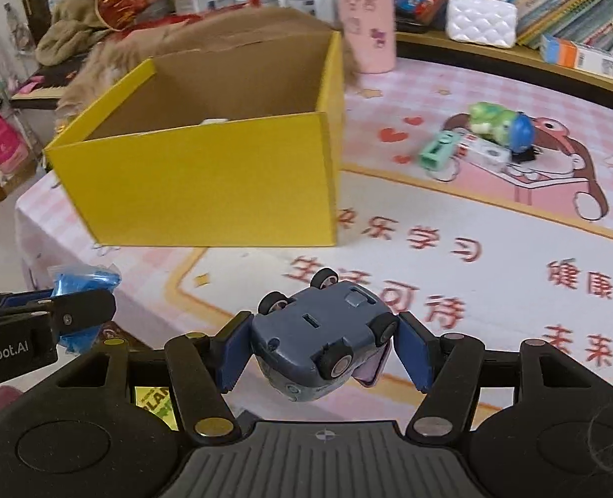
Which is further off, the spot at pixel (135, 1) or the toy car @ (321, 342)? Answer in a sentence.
Comparing the toy car @ (321, 342) and the spot at pixel (135, 1), the more distant object is the spot at pixel (135, 1).
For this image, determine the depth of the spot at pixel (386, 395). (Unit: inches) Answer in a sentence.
The spot at pixel (386, 395) appears at a camera distance of 8.2 in.
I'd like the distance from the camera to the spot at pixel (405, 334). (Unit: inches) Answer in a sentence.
Measured from the camera, the spot at pixel (405, 334) is 4.7 in away.
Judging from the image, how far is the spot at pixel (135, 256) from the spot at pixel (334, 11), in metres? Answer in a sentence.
The 3D distance between the spot at pixel (135, 256) and the spot at pixel (334, 11) comes to 0.568 m.
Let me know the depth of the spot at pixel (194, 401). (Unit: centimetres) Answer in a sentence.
In this image, the depth of the spot at pixel (194, 401) is roughly 6.6 cm.
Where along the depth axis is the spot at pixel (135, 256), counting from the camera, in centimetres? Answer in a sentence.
The spot at pixel (135, 256) sits 31.6 cm from the camera.
